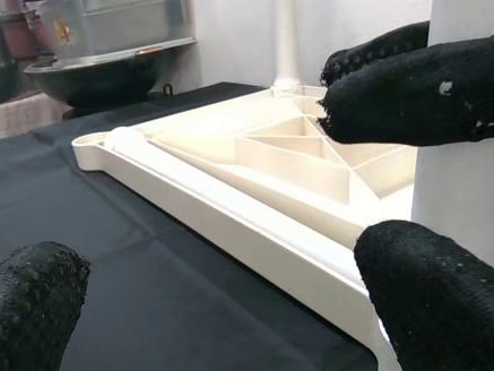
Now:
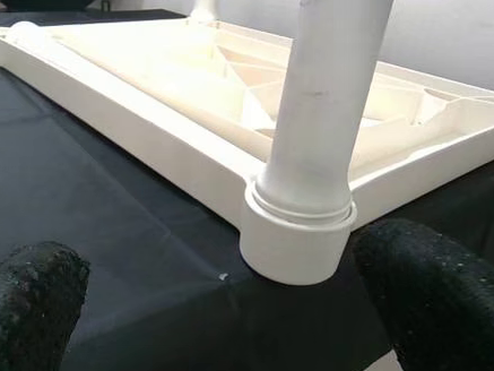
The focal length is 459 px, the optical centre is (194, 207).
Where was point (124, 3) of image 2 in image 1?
[183, 83]
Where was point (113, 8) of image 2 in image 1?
[175, 91]
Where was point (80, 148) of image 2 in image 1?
[202, 276]
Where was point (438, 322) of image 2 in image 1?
on the gripper
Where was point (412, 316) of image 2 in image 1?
on the gripper
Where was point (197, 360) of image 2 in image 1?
out of view
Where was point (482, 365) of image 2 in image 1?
on the gripper
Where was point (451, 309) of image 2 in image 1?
on the gripper
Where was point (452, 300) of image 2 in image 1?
on the gripper
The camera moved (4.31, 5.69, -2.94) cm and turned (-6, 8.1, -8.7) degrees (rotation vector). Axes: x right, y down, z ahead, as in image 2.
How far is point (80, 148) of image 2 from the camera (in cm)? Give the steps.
Match in image 1: (202, 276)
Lens distortion: small
With the camera's turn undone = (202, 276) rotated by (6, -8.1, 8.7) degrees = (130, 223)
Parallax in y = 223 - 148 = 75 px
Pixels from centre = 223 - 207 = 16 px
Depth = (focal length * move down - pixels from centre * move ahead) / parallax = (459 * 5.69 - 16 * (-2.94)) / 75 = (2611.71 - (-47.04)) / 75 = 2658.75 / 75 = 35.5 cm
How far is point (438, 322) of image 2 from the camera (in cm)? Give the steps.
Match in image 1: it moves with the camera, so can't triangulate
Estimated depth: about 7.4 cm
